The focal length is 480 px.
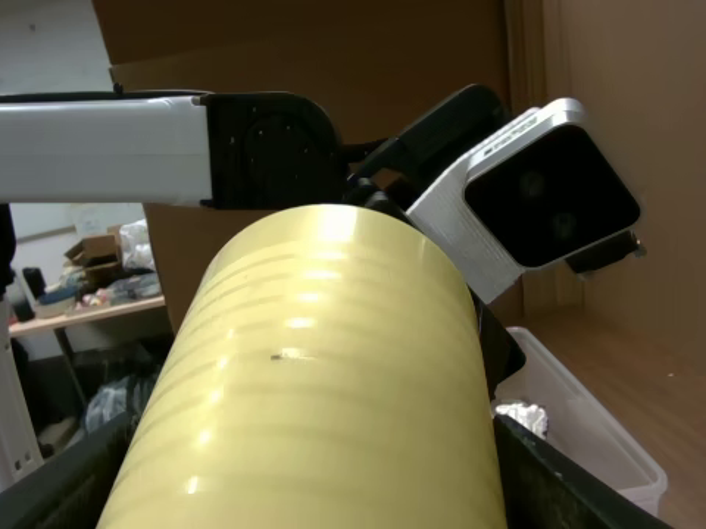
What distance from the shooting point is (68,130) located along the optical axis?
0.238 meters

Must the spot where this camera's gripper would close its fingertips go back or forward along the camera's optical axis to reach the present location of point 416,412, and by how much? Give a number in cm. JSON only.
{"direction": "back", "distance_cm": 2.3}

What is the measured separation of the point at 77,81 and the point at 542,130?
7.412 feet

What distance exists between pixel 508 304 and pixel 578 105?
802 millimetres

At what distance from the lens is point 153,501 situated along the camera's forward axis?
2.35 inches

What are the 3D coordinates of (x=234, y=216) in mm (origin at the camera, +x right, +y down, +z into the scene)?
(-201, -81, 790)

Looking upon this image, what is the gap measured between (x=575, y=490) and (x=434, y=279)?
1.79 inches

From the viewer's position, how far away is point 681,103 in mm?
628

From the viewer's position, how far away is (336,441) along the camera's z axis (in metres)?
0.063

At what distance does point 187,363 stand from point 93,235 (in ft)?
7.287

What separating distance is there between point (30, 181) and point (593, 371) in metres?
0.755

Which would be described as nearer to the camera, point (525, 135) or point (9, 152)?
point (525, 135)

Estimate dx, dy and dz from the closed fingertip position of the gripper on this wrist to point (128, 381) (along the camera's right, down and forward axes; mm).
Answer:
(-872, 424, 1703)

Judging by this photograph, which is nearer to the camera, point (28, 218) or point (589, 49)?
point (589, 49)

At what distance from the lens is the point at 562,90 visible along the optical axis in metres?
0.814

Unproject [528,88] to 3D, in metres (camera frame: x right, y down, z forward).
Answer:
(0.285, -0.288, 0.803)

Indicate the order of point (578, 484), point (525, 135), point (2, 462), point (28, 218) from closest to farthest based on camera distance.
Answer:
point (578, 484), point (525, 135), point (2, 462), point (28, 218)

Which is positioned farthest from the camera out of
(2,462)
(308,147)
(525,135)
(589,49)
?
(589,49)

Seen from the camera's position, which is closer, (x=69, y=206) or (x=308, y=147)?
(x=308, y=147)

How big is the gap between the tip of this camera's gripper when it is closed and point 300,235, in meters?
0.041

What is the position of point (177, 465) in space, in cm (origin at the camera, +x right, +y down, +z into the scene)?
(-2.4, 2.7, 6.3)

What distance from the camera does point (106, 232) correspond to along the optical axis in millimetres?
1970

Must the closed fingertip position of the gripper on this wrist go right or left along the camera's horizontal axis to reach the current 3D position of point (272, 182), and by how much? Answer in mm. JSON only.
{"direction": "left", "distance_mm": 33}

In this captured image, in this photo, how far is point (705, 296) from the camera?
0.657 metres

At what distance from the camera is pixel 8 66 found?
1866 mm

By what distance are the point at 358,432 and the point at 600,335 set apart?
0.878 m

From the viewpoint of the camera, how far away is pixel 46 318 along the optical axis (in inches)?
69.70
